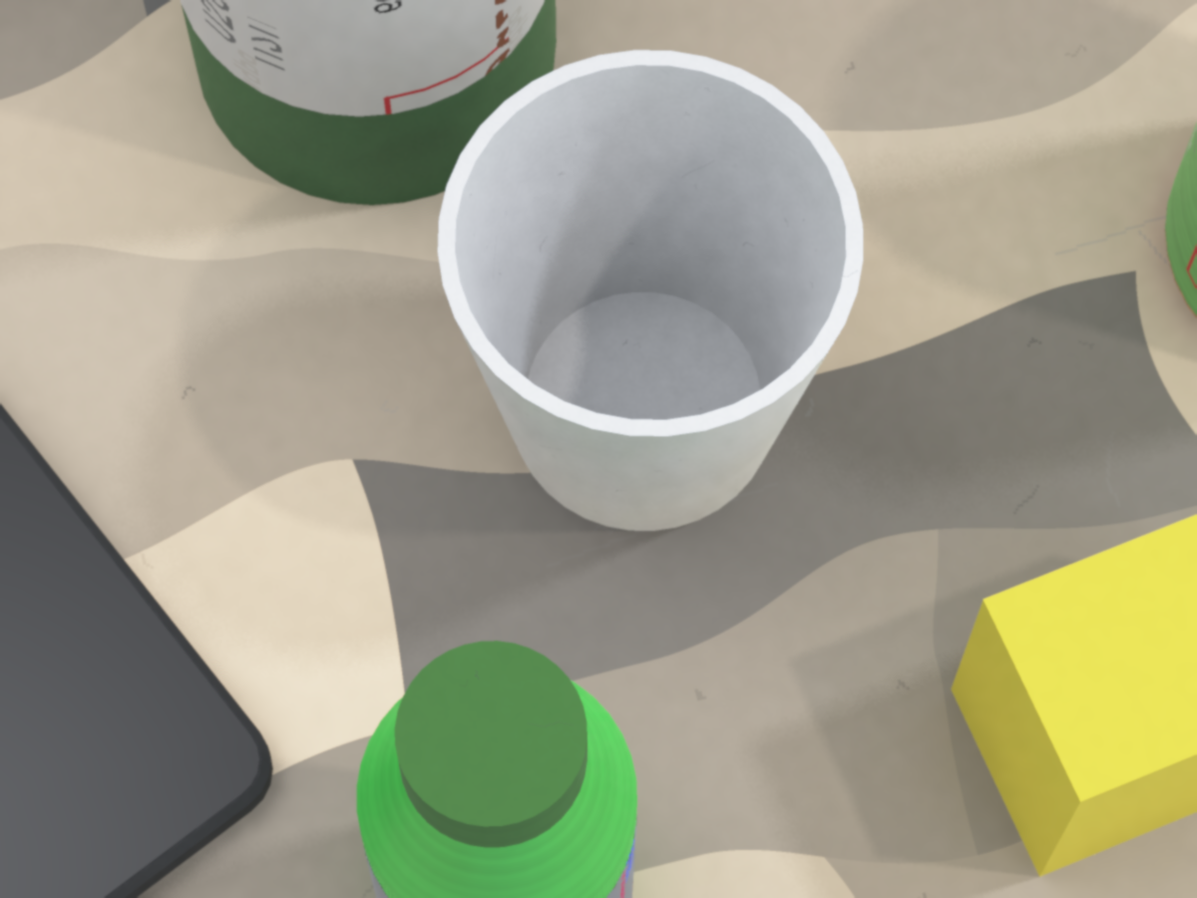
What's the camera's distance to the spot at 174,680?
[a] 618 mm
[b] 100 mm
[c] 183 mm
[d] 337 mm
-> a
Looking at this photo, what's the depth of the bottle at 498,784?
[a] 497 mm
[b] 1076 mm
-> a
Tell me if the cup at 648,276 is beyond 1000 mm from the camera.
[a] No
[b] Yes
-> a
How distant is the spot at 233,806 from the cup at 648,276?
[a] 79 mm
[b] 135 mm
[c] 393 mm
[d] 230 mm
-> b
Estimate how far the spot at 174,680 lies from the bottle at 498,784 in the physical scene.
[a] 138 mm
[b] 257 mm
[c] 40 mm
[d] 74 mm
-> a
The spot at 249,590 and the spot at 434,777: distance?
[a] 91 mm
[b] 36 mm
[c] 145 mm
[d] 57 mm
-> c
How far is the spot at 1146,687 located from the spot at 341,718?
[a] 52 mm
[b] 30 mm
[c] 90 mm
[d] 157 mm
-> d
